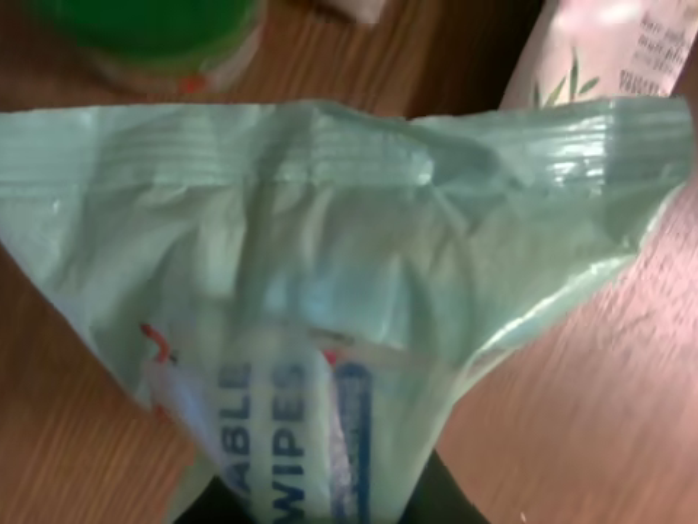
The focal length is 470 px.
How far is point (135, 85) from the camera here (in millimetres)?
169

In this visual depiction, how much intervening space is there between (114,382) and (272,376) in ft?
0.49

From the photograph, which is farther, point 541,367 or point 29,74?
point 541,367

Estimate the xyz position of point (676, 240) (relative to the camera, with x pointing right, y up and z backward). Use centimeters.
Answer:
(15.9, 1.0, -23.4)

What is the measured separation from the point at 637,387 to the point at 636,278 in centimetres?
5.6

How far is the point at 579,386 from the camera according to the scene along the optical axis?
0.766ft

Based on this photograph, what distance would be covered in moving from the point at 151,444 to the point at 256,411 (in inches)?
6.16

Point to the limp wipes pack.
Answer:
[303,291]

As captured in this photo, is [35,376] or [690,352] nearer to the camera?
[35,376]

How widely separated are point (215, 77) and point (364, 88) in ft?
0.19

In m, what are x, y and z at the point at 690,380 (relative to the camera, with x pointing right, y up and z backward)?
(0.175, -0.061, -0.248)

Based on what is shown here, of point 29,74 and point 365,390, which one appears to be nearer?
point 365,390

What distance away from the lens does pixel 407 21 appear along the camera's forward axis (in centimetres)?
19.0

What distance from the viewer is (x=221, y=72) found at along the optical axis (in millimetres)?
162

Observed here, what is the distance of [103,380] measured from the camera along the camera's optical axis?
0.18 meters

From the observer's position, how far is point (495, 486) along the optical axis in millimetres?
231

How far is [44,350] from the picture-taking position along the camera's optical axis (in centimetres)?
17.8

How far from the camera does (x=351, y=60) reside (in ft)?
0.61
